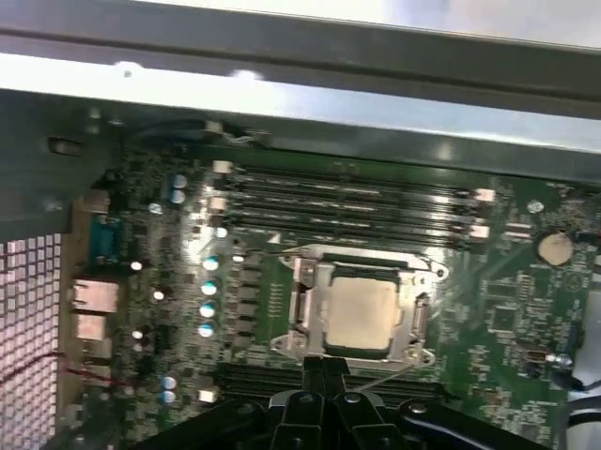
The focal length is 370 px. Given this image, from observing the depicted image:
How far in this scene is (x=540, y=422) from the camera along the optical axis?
0.242m

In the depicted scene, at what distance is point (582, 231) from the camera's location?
0.747ft

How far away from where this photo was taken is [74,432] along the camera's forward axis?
21.3cm

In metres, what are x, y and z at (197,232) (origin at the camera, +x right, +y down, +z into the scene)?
(-0.062, 0.001, 0.227)

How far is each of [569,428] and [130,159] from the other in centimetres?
34.2

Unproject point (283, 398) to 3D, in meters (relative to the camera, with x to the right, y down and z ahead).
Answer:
(-0.005, 0.052, 0.114)

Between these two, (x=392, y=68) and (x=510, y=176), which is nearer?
(x=392, y=68)

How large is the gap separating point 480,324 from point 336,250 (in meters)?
0.104

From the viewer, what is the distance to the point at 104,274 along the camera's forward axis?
0.211 metres

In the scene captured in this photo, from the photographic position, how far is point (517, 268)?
0.758 ft

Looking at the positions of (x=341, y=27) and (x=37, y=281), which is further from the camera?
(x=37, y=281)

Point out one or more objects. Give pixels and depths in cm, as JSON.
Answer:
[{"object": "cpu", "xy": [362, 314], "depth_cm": 22.5}]

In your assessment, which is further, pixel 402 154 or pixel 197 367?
pixel 197 367

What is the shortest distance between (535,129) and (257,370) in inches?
8.13

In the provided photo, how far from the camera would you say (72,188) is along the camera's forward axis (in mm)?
161

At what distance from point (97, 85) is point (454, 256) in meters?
0.212

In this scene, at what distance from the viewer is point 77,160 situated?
0.155m

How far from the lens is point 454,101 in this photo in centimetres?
7.3
